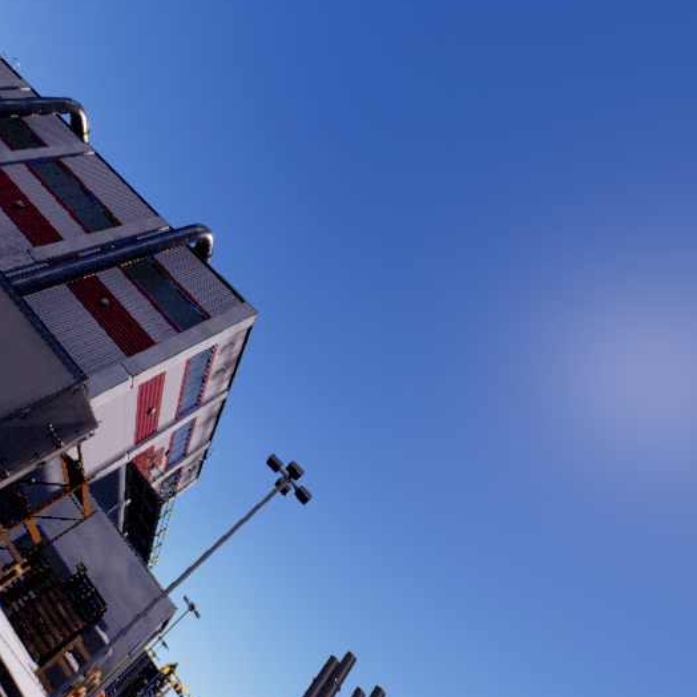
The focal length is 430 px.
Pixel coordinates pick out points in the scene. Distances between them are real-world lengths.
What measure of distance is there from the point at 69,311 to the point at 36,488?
27.5 ft

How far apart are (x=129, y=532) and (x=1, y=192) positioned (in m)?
27.4

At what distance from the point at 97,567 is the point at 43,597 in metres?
3.49

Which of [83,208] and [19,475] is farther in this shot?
[83,208]

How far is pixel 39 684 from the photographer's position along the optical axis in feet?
37.5

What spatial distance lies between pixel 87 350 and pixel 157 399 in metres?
4.91

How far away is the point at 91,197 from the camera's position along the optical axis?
76.8 ft

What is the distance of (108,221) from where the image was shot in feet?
75.5

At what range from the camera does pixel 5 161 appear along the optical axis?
2208 cm

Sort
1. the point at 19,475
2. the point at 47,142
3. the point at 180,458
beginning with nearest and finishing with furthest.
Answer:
1. the point at 19,475
2. the point at 47,142
3. the point at 180,458

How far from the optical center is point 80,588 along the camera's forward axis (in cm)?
1764

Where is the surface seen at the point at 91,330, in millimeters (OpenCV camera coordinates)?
(-12314, -842, 18497)

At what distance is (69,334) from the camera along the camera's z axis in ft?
58.9

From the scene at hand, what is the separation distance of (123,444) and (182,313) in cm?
816

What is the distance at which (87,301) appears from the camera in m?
19.3

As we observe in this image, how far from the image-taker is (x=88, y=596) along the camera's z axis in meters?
18.2

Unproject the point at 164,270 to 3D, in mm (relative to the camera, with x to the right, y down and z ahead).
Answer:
(-10712, -4316, 22397)

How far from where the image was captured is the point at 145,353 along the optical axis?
18767mm

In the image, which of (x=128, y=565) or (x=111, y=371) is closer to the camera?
(x=111, y=371)

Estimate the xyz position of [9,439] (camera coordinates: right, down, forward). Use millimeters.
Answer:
(-7231, 1888, 8261)

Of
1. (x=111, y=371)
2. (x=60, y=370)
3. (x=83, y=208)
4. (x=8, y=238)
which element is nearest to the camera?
(x=60, y=370)

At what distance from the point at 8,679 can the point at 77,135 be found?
29.6 meters

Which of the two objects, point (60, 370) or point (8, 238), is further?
point (8, 238)
